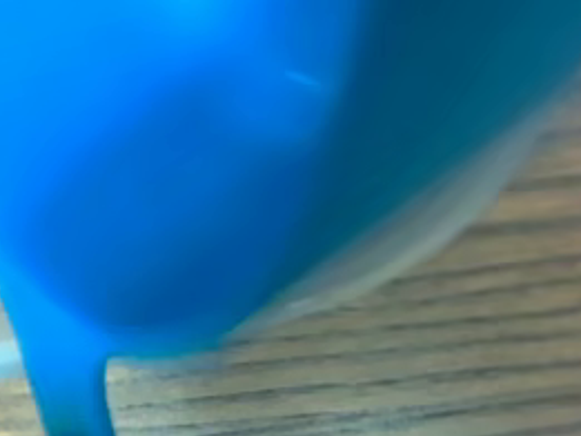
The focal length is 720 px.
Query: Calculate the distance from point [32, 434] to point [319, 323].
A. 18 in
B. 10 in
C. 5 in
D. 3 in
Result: D
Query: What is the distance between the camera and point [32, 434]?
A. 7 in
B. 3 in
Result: A
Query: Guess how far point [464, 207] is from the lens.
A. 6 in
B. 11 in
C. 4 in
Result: A
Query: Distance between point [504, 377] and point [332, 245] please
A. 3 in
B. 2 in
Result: B
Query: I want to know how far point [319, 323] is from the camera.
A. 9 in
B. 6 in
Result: B
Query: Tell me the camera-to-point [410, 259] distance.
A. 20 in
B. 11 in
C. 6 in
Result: C
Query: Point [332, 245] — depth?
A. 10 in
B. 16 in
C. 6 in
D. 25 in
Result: C
